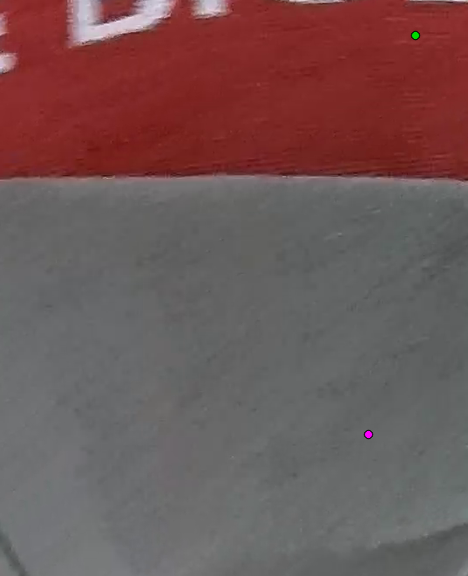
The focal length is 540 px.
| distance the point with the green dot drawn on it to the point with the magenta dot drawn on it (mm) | 122 |
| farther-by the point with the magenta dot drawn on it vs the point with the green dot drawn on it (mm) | 34 |
